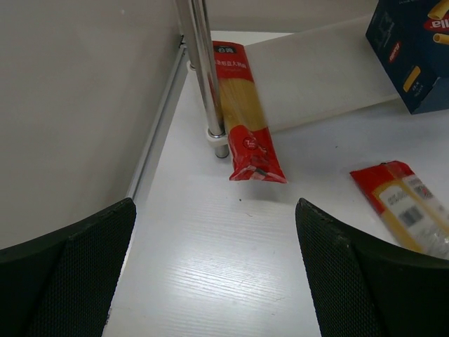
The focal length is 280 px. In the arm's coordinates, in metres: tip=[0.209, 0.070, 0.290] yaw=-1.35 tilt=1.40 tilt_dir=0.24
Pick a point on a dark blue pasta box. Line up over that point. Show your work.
Dark blue pasta box: pixel (407, 34)
Going straight down, the gripper lands at: (237, 279)
Error right in the image ≈ 0.262 m
Error up in the image ≈ 0.318 m
Image right, in the arm's axes = (cos(yaw), sin(yaw)) = (cos(-1.35), sin(-1.35)) = (0.219, -0.976)
Image up, in the arm's axes = (-sin(yaw), cos(yaw)) = (0.976, 0.219)
Move = error right × image right + error up × image up = 0.262 × (0.219, -0.976) + 0.318 × (0.976, 0.219) = (0.368, -0.186) m
Target = tip + move = (0.209, 0.070) + (0.368, -0.186) = (0.577, -0.116) m
Length of the move = √(0.368² + (-0.186)²) = 0.412 m
Lined up to begin with (within 0.02 m)? 0.412 ≥ 0.02, so no
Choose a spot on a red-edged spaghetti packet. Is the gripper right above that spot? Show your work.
Red-edged spaghetti packet: pixel (255, 159)
Going straight down, the gripper lands at: (237, 279)
Error right in the image ≈ 0.029 m
Error up in the image ≈ 0.130 m
Image right, in the arm's axes = (cos(yaw), sin(yaw)) = (cos(-1.35), sin(-1.35)) = (0.219, -0.976)
Image up, in the arm's axes = (-sin(yaw), cos(yaw)) = (0.976, 0.219)
Move = error right × image right + error up × image up = 0.029 × (0.219, -0.976) + 0.130 × (0.976, 0.219) = (0.133, 0.000) m
Target = tip + move = (0.209, 0.070) + (0.133, 0.000) = (0.342, 0.070) m
Length of the move = √(0.133² + 0.000²) = 0.133 m
Lined up (within 0.02 m)? 0.133 ≥ 0.02, so no
